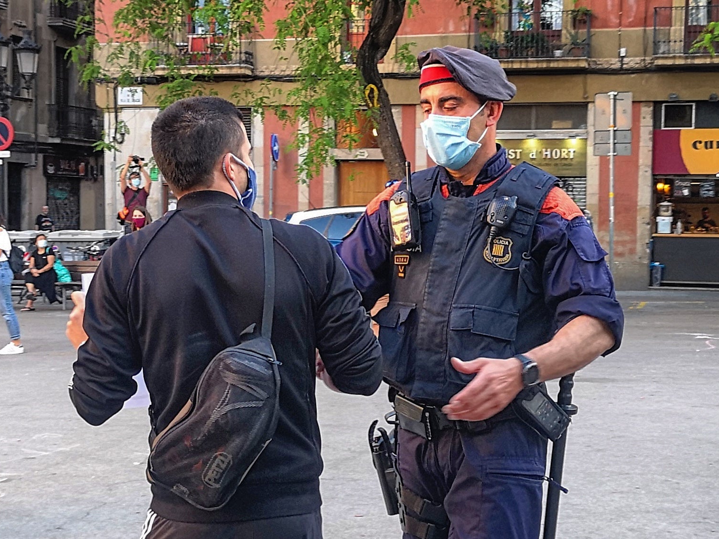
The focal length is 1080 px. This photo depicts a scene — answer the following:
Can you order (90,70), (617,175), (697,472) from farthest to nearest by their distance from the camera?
(617,175), (90,70), (697,472)

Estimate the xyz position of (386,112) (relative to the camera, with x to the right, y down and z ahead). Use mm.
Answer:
(448, -2607, 17913)

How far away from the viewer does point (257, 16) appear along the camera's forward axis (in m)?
16.6

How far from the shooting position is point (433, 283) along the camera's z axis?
10.4 feet

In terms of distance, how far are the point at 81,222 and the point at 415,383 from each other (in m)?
37.1

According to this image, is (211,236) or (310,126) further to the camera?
(310,126)

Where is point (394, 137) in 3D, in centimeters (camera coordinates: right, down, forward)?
(58, -220, 1799)

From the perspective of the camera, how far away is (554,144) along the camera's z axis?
24113mm

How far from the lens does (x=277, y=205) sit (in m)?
25.4

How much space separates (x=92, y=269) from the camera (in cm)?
1744

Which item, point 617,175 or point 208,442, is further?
point 617,175

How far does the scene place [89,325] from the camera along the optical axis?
8.62 ft

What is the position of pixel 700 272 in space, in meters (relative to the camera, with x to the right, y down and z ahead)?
(7.24, 0.06, 23.15)

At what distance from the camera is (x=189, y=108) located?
8.77 feet

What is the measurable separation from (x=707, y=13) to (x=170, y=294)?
897 inches

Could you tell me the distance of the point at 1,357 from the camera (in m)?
12.3

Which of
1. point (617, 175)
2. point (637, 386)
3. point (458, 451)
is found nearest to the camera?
point (458, 451)

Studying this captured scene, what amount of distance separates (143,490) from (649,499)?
9.42ft

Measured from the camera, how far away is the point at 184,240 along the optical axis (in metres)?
2.58

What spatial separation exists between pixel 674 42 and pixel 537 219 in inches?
847

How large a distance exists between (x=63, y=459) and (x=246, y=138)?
4.93m

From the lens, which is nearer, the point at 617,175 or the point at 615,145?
the point at 615,145

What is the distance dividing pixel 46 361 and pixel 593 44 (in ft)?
51.8
